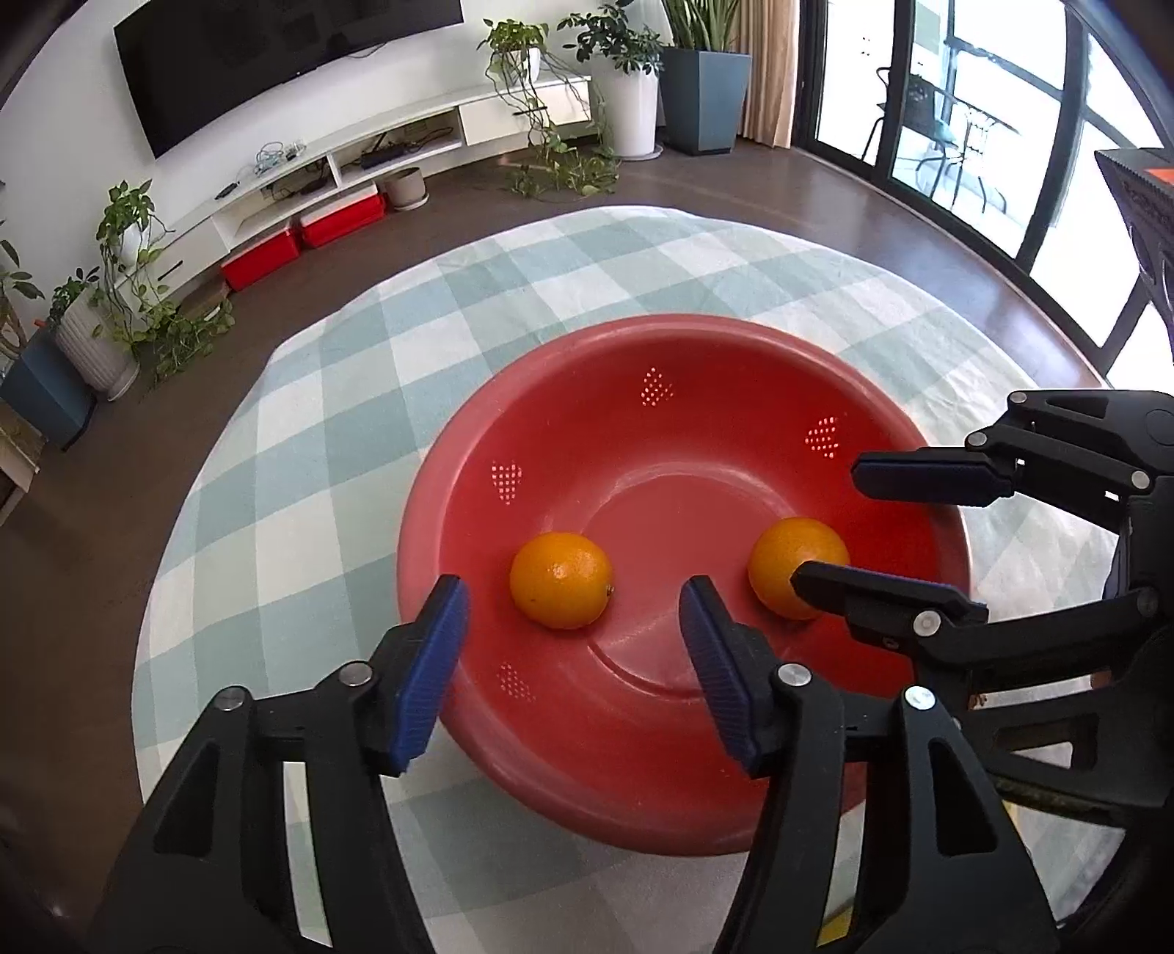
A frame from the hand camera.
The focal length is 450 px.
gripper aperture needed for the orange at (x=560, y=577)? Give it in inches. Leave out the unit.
1.4

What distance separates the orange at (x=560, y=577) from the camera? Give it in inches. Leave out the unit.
6.0

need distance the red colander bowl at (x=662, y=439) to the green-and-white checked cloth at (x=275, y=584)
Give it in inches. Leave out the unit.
8.0

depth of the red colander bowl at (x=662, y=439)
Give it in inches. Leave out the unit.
8.0

